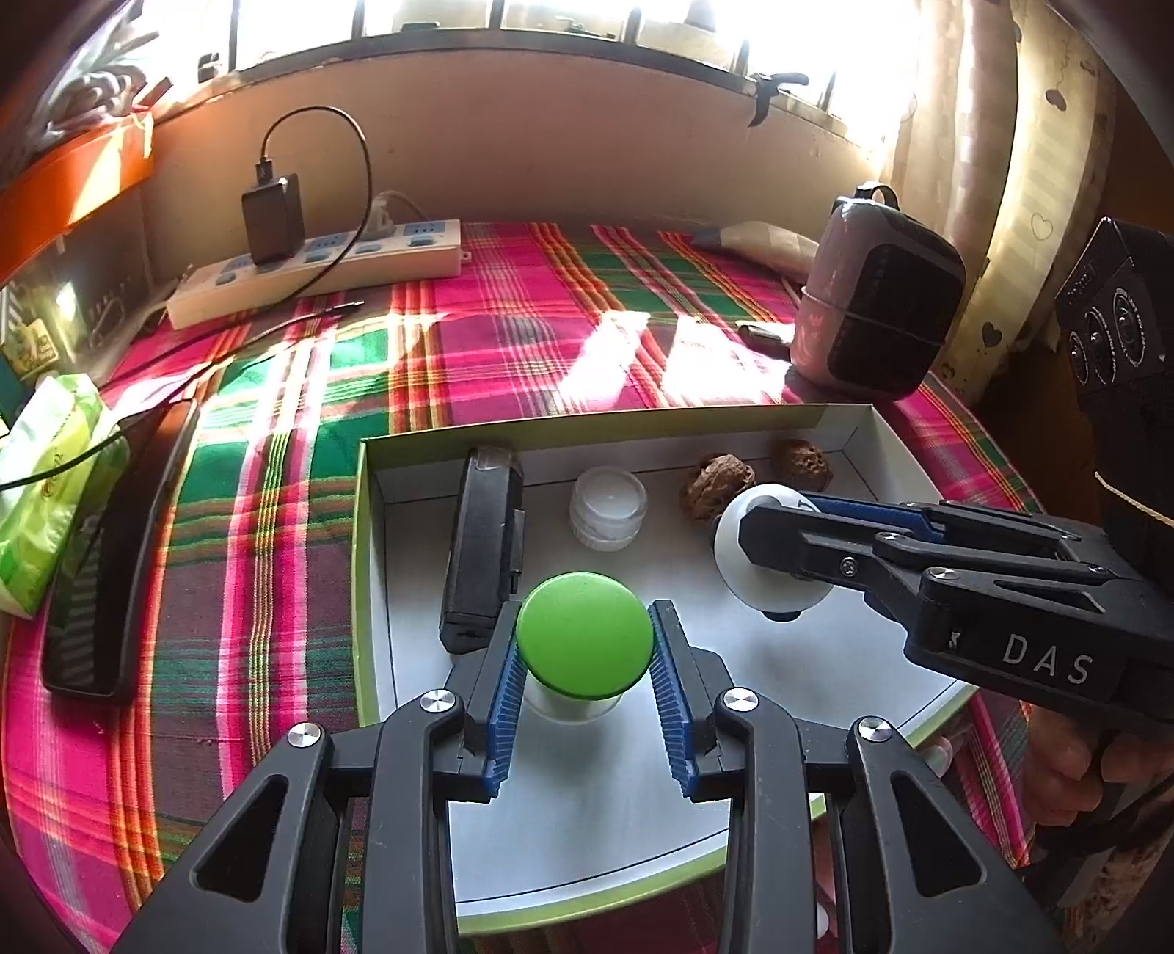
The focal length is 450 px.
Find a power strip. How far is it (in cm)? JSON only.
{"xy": [422, 249], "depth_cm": 26.9}
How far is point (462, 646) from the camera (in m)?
0.123
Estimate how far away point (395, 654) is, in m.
0.127
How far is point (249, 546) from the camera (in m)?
0.141
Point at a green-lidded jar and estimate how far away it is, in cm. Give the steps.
Location: (585, 630)
Edges: (521, 656), (652, 635)
Apparent span = √((652 − 521)² + (656 − 635)²) = 133 px
Physical span ≈ 3.1 cm
Distance = focal length × physical span ÷ apparent span = 450 × 3.1 ÷ 133 = 10.5 cm
